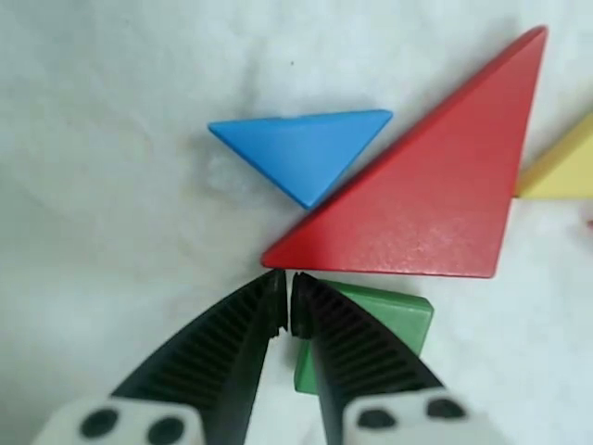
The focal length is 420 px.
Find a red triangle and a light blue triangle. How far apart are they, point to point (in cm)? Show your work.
Red triangle: at (426, 198), depth ≈ 11.8 cm
Light blue triangle: at (301, 149), depth ≈ 10.9 cm
Difference across the image ≈ 3.7 cm
Depth difference = 11.8 - 10.9 = 0.9 cm
Straight-line distance = sqrt(difference across the image^2 + depth difference^2) = sqrt(3.7^2 + 0.9^2) = 3.8 cm
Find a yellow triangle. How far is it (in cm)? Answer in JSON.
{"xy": [561, 167], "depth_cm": 11.9}
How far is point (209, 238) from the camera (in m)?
0.123
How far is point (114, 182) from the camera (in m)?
0.116
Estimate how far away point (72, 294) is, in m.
0.124
